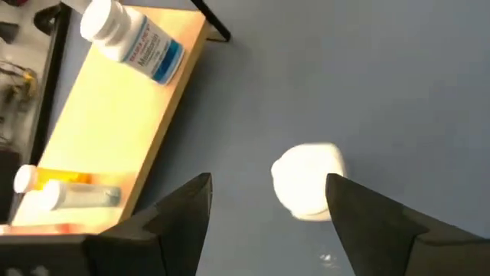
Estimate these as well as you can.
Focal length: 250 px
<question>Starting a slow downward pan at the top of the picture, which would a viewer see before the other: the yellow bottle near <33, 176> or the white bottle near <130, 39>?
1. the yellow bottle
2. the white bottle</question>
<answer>2.</answer>
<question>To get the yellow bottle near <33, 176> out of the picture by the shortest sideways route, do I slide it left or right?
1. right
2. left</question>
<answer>2.</answer>
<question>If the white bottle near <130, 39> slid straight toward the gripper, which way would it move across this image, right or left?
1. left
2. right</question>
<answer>2.</answer>
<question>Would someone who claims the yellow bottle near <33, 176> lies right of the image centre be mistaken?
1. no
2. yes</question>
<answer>2.</answer>
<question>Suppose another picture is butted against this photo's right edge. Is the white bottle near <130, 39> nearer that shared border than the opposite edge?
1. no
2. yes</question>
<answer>1.</answer>
